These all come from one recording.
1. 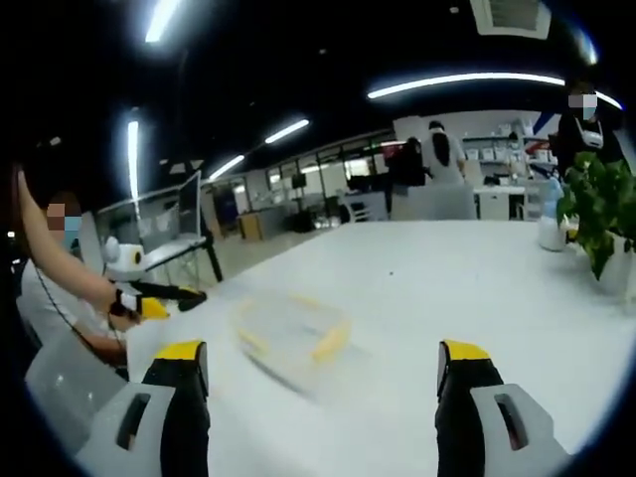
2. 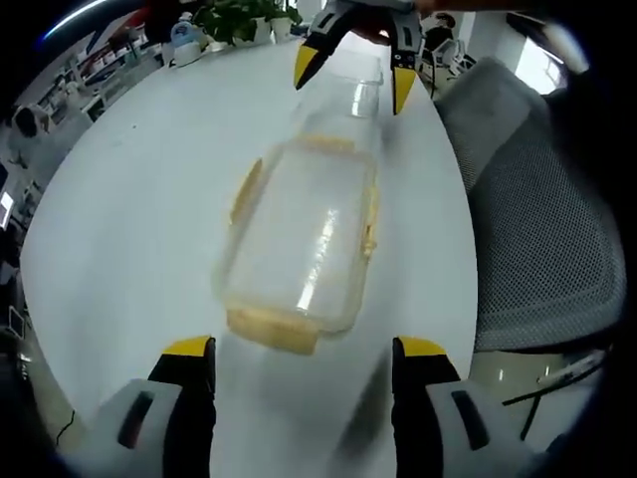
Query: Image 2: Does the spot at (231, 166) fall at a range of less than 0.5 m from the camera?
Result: yes
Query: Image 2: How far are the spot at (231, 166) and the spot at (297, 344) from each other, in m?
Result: 0.181 m
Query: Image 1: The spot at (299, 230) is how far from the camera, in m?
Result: 4.973 m
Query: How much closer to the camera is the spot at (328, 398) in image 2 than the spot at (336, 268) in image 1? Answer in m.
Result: 0.488 m
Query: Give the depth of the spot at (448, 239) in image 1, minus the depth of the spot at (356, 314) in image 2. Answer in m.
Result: 0.496 m
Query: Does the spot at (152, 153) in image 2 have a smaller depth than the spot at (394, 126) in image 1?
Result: yes
